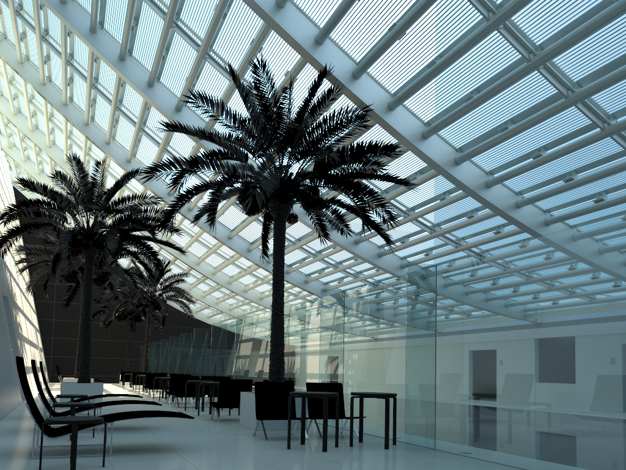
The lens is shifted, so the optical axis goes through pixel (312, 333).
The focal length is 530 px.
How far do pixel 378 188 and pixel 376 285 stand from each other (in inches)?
244

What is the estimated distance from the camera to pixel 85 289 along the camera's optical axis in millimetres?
14224

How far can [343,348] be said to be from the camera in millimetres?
10253

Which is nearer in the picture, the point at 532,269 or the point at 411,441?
the point at 532,269

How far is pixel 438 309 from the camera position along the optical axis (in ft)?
25.2

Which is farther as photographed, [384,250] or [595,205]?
[384,250]

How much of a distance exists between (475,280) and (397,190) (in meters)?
7.34

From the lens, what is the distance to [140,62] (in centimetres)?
1501

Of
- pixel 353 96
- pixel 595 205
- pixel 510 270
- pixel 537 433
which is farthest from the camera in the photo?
pixel 595 205

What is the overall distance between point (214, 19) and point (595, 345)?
10.3 m

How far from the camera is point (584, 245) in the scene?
552cm

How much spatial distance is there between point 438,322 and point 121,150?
56.4 feet

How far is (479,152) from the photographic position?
11.0 meters

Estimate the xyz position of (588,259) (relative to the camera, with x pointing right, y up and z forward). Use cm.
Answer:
(282, 77, 546)

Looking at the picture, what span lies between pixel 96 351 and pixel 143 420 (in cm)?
2877

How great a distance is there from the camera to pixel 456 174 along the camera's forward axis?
38.2 ft

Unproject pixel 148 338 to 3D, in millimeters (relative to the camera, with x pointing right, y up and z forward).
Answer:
(-8485, -198, 27550)

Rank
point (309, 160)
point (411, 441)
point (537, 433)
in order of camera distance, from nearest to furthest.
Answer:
1. point (537, 433)
2. point (411, 441)
3. point (309, 160)

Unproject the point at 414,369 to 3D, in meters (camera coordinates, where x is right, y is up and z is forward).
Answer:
(1.42, -0.49, 7.50)

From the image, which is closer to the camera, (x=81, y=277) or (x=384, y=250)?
(x=384, y=250)

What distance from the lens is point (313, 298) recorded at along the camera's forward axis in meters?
27.0

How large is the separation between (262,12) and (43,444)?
8.48 meters

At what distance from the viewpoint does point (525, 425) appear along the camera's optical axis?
610 centimetres
